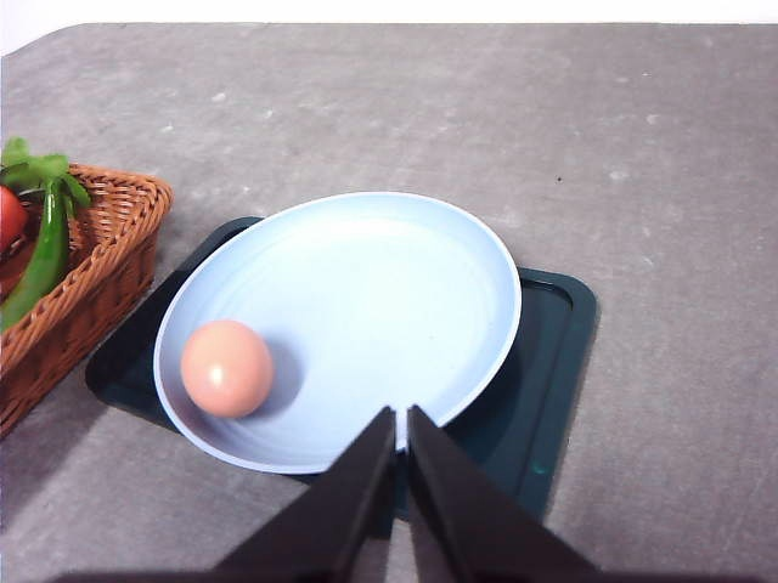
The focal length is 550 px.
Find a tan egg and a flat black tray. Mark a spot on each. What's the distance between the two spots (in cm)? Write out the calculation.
Tan egg: pixel (227, 368), depth ≈ 26.0 cm
Flat black tray: pixel (553, 366), depth ≈ 28.2 cm
Offset in the image plane ≈ 16.0 cm
Depth offset = 28.2 − 26.0 = 2.2 cm
Total distance = √(offset in the image plane² + depth offset²) = √(16.0² + 2.2²) = 16.2 cm
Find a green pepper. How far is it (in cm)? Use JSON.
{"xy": [48, 249], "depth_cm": 35.7}
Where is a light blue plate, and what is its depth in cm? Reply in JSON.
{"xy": [378, 316], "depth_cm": 31.9}
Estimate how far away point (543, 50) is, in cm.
54.7
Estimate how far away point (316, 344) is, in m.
0.311
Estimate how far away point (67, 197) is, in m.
0.371
